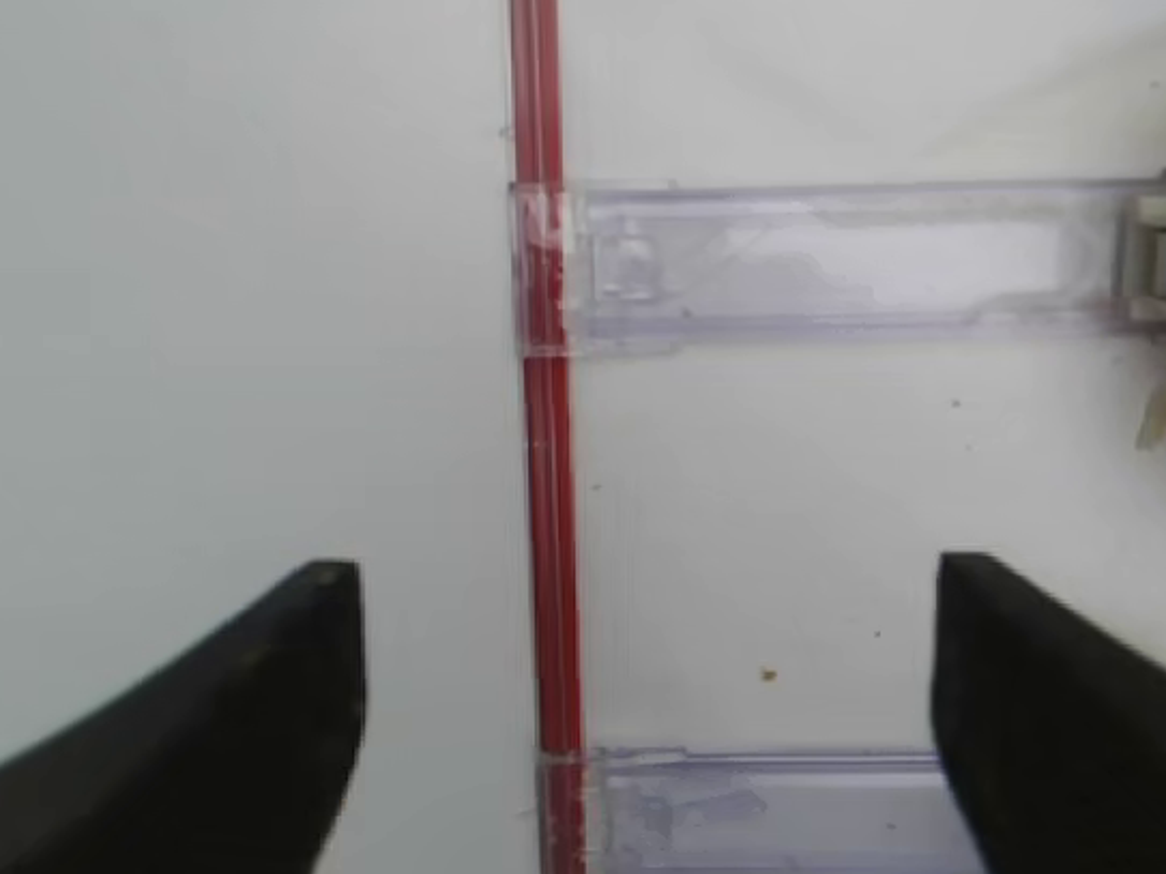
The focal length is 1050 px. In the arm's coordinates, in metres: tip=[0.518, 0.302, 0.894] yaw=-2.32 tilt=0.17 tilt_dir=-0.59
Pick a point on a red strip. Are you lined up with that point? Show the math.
Red strip: at (537, 417)
Where the gripper would land: (656, 395)
Offset right in the image ≈ -0.028 m
Offset up in the image ≈ -0.005 m
Image right, in the arm's axes = (cos(yaw), sin(yaw)) = (cos(-2.32), sin(-2.32)) = (-0.681, -0.732)
Image up, in the arm's axes = (-sin(yaw), cos(yaw)) = (0.732, -0.681)
Move = offset right × image right + offset up × image up = -0.028 × (-0.681, -0.732) + (-0.005) × (0.732, -0.681) = (0.015, 0.024) m
Target = tip + move = (0.518, 0.302) + (0.015, 0.024) = (0.533, 0.326) m
Distance to move = √(0.015² + 0.024²) = 0.028 m
Lined up (within 0.02 m)? 0.028 ≥ 0.02, so no
